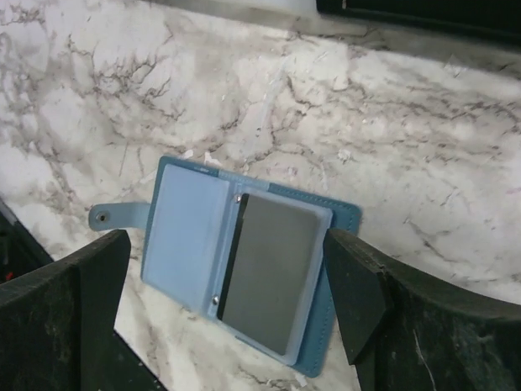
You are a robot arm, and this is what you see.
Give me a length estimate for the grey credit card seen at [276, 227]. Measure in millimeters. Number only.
86
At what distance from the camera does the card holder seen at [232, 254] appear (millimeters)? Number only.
236
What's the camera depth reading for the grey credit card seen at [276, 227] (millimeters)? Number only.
218
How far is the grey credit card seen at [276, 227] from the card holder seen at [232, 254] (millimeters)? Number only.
38
